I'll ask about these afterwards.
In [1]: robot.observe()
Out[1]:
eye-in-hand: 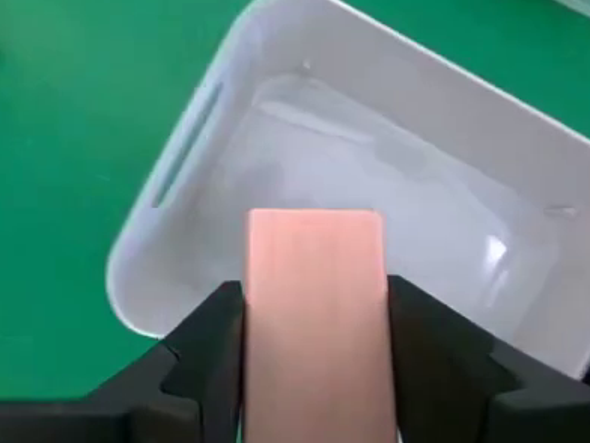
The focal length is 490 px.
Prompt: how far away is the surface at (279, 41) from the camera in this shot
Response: Approx. 21.2 centimeters

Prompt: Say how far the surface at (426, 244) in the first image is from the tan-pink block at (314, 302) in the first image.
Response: Approx. 17.2 centimeters

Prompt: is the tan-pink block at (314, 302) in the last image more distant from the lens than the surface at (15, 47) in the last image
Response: No

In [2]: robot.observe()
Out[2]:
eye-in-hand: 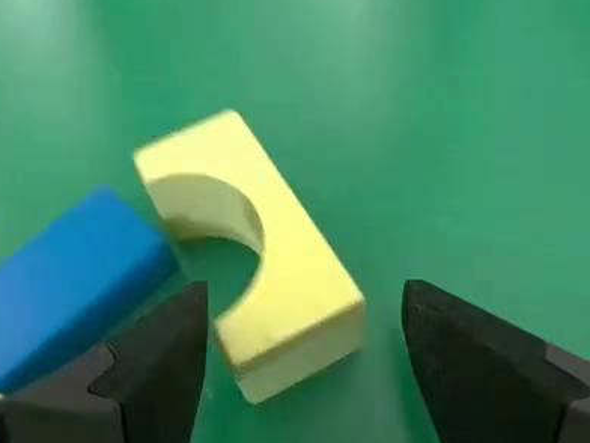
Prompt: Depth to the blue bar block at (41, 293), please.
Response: Approx. 11.8 centimeters

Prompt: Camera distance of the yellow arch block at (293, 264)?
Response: Approx. 10.2 centimeters

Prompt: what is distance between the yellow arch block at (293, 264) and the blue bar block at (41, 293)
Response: Approx. 6.6 centimeters

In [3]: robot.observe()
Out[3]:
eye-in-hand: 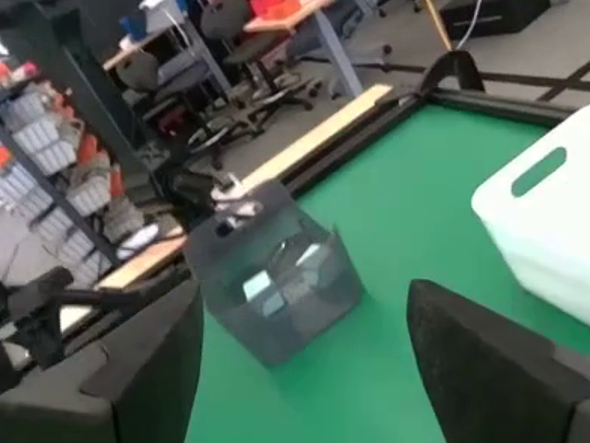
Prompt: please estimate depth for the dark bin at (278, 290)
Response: Approx. 41.6 centimeters

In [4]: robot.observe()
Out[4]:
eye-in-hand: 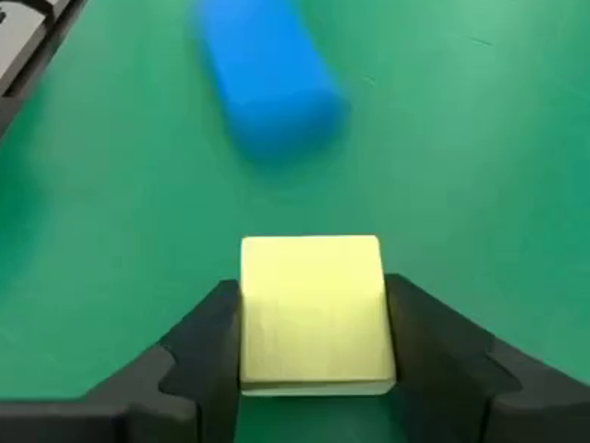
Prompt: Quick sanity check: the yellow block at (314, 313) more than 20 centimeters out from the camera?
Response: No

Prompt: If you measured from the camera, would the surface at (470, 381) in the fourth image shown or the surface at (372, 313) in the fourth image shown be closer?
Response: The surface at (470, 381) in the fourth image shown

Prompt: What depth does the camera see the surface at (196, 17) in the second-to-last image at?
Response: Approx. 389.9 centimeters

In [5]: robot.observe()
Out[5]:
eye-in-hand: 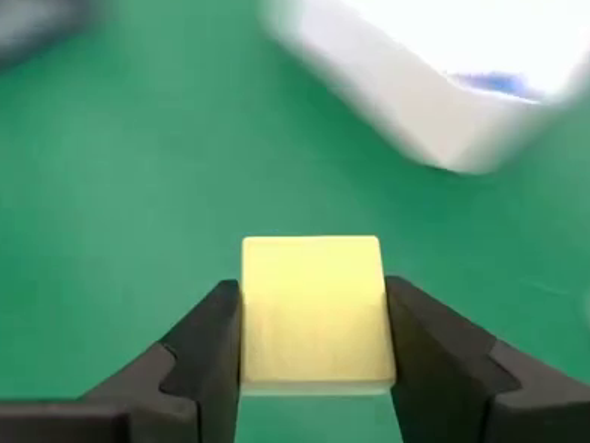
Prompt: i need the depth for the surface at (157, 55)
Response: Approx. 33.9 centimeters

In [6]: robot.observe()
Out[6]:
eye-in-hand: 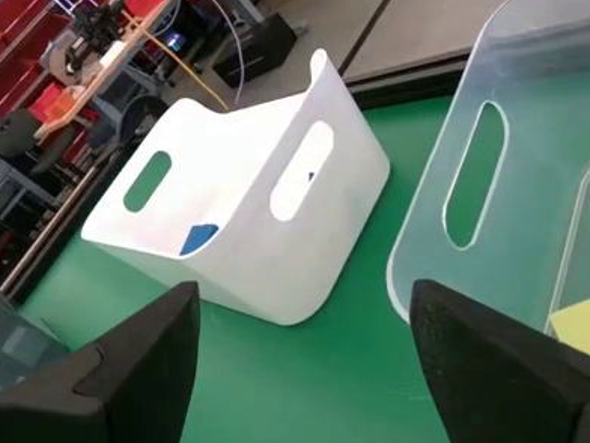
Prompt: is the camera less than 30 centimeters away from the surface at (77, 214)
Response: No

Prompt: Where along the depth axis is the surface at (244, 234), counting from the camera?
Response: Approx. 22.0 centimeters

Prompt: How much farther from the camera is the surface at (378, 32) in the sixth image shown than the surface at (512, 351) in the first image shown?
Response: 234.9 centimeters

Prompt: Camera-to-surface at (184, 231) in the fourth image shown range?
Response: Approx. 12.0 centimeters

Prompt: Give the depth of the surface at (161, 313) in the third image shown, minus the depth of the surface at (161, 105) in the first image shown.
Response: -16.1 centimeters

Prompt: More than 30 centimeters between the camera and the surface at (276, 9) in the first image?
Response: No

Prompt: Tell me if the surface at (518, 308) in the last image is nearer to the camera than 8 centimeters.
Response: No

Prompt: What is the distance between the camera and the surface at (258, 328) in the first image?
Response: Approx. 9.3 centimeters

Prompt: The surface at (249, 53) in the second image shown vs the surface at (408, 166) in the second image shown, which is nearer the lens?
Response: The surface at (408, 166) in the second image shown

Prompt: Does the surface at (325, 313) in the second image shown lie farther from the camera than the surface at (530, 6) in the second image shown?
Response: No

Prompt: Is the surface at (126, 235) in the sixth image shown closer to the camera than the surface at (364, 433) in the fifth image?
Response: No

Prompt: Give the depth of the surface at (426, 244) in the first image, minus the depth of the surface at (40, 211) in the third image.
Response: -226.5 centimeters

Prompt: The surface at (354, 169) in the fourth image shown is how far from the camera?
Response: Approx. 12.5 centimeters

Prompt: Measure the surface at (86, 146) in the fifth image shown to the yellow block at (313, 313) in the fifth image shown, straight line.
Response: Approx. 25.7 centimeters

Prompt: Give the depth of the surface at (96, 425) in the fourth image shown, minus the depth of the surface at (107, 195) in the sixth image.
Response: -33.1 centimeters

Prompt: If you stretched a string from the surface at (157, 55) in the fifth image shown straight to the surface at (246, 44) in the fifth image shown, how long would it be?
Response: Approx. 6.4 centimeters

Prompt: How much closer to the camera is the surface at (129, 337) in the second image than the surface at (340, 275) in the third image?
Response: 36.5 centimeters

